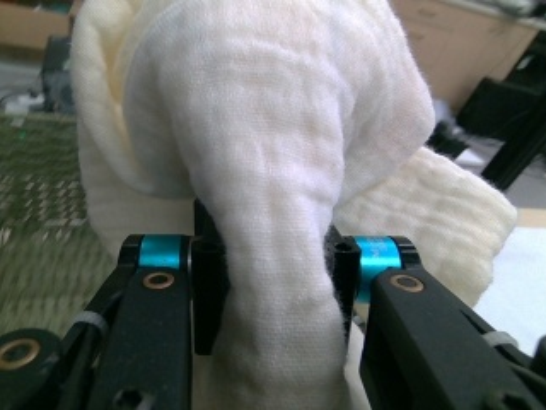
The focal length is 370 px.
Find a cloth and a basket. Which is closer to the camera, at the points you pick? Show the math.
Cloth: pixel (255, 101), depth ≈ 7.5 cm
Basket: pixel (9, 267), depth ≈ 30.6 cm
Compare the depths: 7.5 < 30.6
Closer to the camera: cloth
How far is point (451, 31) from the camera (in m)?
2.698
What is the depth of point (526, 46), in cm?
288.6
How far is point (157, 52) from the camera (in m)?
0.081
